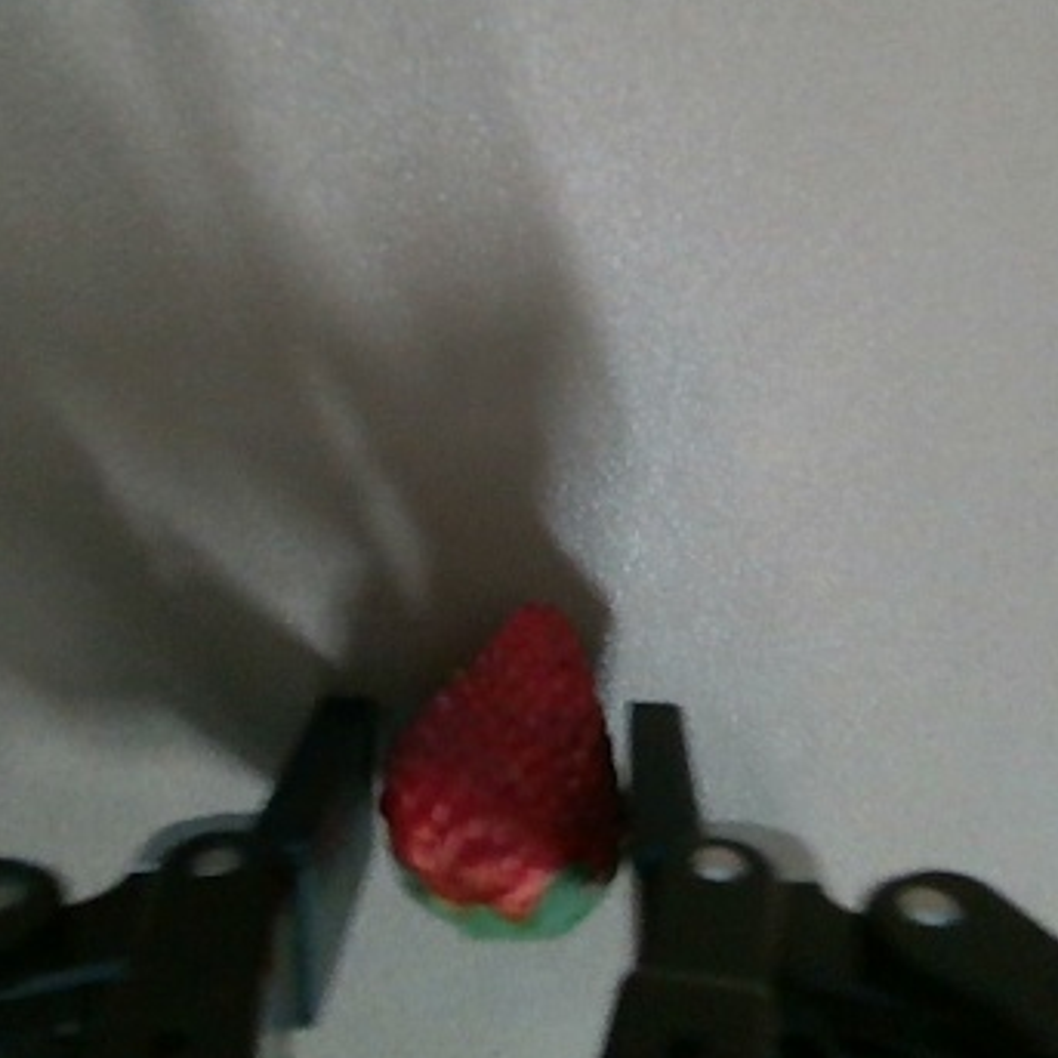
How wide is the strawberry at [501, 800] where the fingers would close on it?
1 inch
How far off is the strawberry at [501, 800] from whoever took this picture?
5 inches
